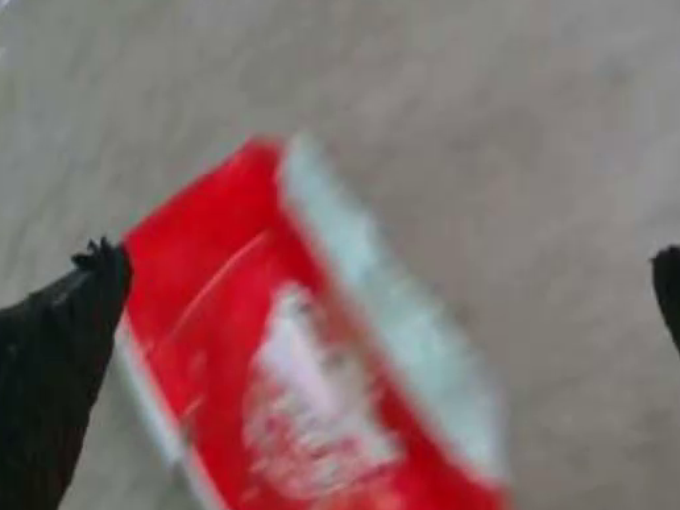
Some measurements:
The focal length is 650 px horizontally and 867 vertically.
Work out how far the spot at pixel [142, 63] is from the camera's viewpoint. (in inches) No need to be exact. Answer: 10 in
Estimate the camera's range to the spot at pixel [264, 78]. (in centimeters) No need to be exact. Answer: 25 cm
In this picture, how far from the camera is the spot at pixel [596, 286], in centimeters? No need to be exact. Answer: 22 cm
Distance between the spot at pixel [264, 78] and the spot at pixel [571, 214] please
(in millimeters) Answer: 123 mm
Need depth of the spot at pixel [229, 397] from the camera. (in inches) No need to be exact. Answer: 7 in
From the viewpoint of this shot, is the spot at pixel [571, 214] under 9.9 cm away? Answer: No
